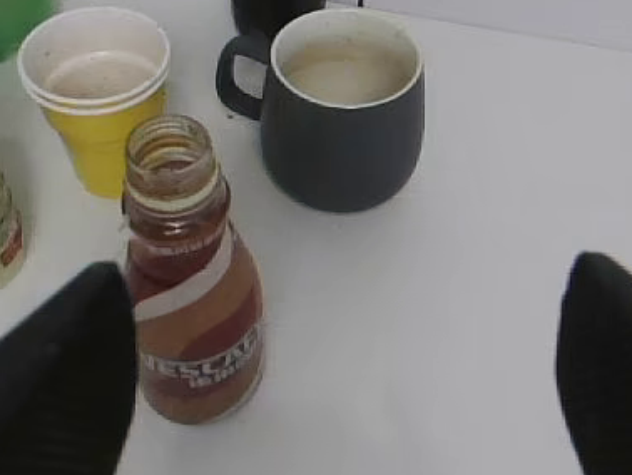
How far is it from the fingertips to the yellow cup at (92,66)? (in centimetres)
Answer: 34 centimetres
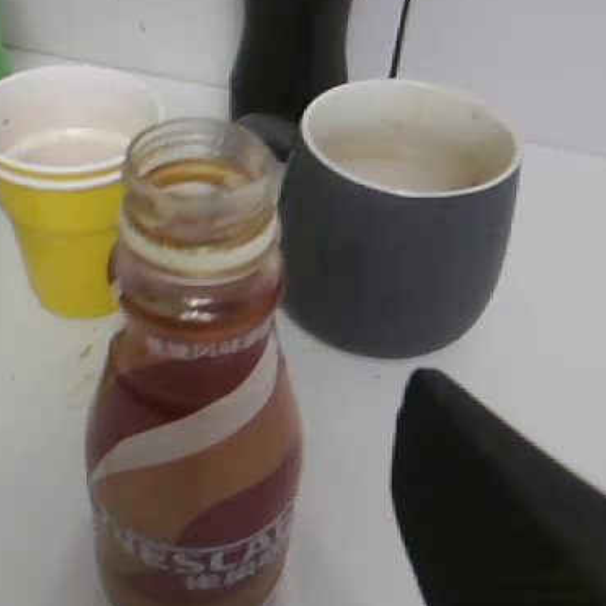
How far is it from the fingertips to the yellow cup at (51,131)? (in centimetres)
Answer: 22 centimetres
